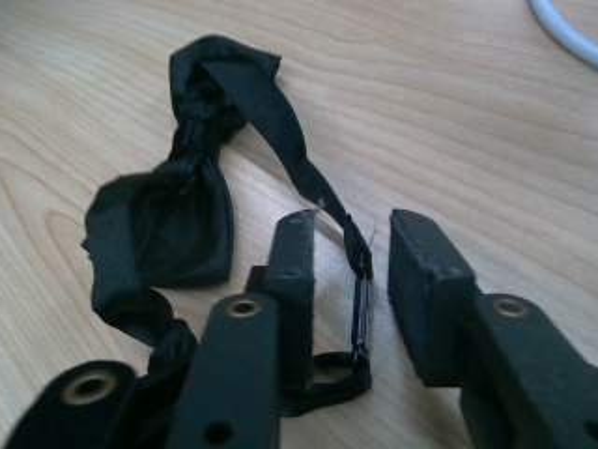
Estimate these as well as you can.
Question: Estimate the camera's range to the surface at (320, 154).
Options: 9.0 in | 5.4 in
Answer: 5.4 in

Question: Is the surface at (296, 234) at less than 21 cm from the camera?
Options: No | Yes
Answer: Yes

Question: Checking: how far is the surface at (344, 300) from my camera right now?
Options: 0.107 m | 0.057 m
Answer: 0.107 m

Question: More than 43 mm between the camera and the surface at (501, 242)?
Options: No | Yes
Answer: Yes

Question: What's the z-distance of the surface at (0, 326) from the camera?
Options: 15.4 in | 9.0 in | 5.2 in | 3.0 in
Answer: 5.2 in

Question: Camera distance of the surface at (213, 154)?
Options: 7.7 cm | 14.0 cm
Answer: 14.0 cm

